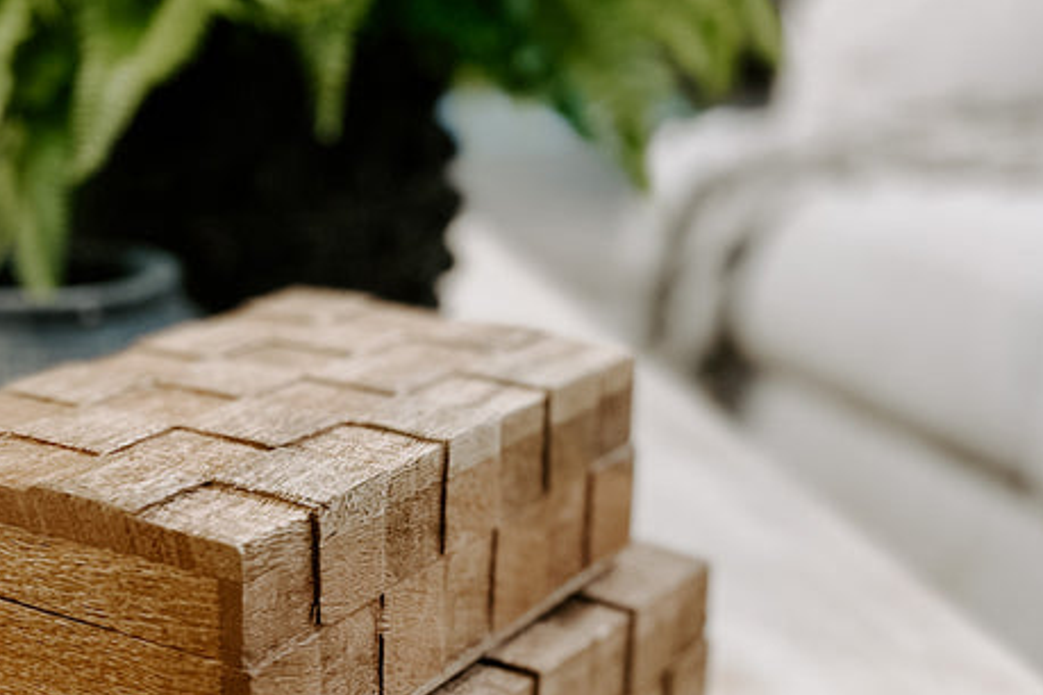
- Compare the depth of the surface at <255, 648> and the black ceramic planter at <287, 176>. Which is farther? Tell me briefly.
- The black ceramic planter at <287, 176> sits farther back.
- Compare the depth of the surface at <321, 587> and the surface at <394, 62>. Which is farther? Tell me briefly.
- The surface at <394, 62> sits farther back.
- From this vantage point, how far off is the surface at <117, 21>? A rough figure will do. Tell me briefly.
- Close to 0.90 m.
- The black ceramic planter at <287, 176> and the surface at <255, 648>: distance? A rough figure will do. Tell me briefly.
- It's about 0.47 m.
